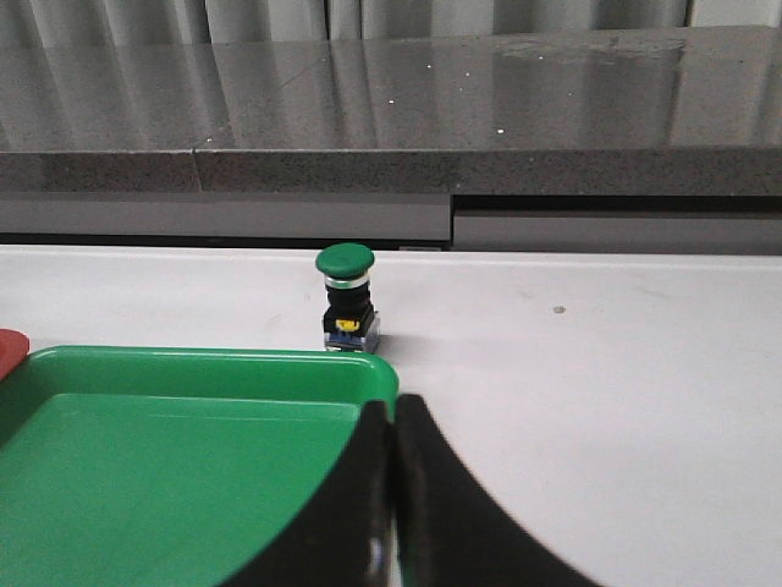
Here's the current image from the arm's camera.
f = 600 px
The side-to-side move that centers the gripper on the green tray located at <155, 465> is 0.134 metres to the left.
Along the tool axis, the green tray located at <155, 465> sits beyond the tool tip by 0.183 metres.
